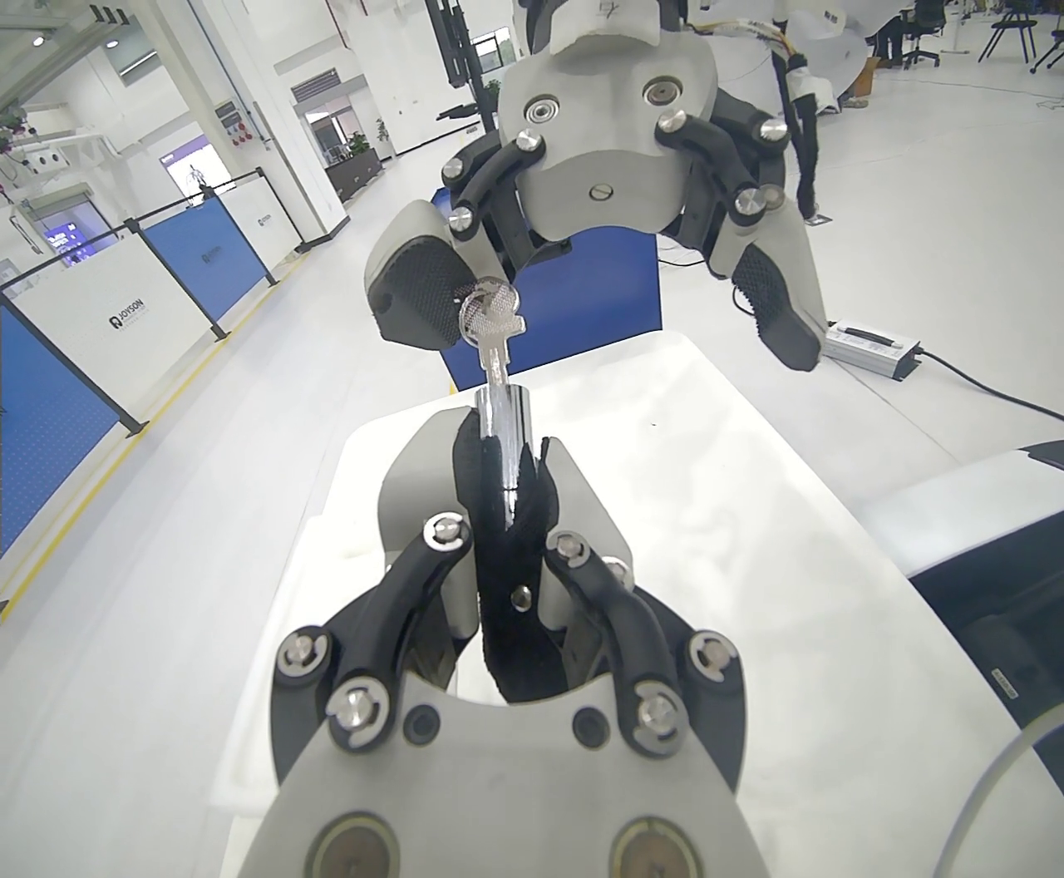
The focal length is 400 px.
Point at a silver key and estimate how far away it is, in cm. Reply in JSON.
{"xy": [489, 321], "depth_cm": 13.6}
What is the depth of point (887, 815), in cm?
20.9
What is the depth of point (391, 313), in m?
0.14
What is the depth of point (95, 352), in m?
2.61
